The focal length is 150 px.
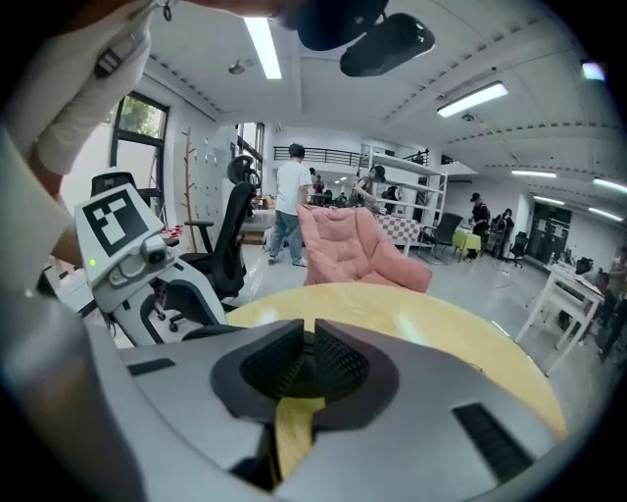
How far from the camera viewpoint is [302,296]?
0.954ft

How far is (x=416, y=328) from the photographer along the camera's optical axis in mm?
206

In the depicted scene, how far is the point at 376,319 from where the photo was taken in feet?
0.771

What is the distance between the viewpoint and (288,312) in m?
0.246

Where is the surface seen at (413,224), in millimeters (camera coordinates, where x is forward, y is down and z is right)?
(1846, -347, 1453)

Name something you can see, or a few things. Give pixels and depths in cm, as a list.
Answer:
- pink beanbag (358, 245): 106.1 cm

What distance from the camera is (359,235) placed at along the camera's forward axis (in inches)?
42.62

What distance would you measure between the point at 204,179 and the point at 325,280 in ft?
8.873

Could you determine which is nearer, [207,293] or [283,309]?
[207,293]

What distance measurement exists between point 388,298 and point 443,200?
150.76 inches

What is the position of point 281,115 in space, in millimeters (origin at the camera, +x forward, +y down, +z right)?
(2554, -2943, -678)

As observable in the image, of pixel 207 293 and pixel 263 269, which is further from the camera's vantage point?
pixel 263 269

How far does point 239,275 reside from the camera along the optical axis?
2.959 feet

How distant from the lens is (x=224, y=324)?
0.150 m

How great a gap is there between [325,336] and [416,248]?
392.1 cm

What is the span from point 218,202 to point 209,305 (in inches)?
124.77

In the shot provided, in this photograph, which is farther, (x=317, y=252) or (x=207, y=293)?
(x=317, y=252)

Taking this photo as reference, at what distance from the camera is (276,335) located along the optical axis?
0.078 meters
